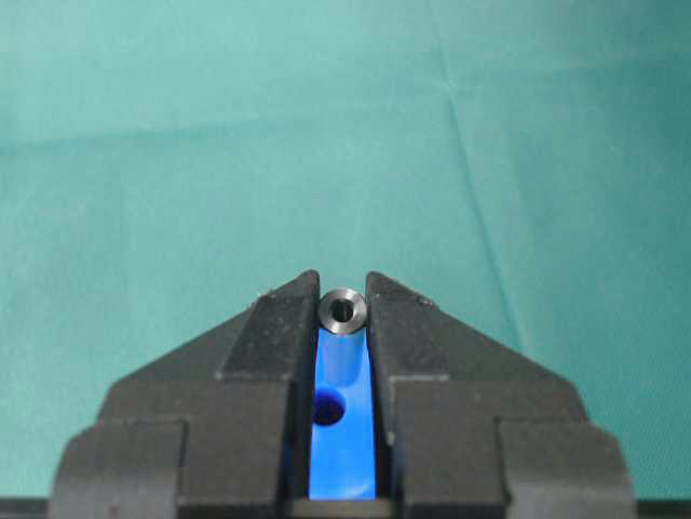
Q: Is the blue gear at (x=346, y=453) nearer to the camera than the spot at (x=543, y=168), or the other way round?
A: blue gear at (x=346, y=453)
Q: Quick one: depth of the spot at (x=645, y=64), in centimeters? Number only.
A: 35.9
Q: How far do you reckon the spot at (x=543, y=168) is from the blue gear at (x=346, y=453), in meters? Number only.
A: 0.177
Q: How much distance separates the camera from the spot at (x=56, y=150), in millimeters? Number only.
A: 337
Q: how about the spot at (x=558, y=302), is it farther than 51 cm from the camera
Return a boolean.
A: false
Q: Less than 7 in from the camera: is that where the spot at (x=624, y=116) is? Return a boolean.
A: false
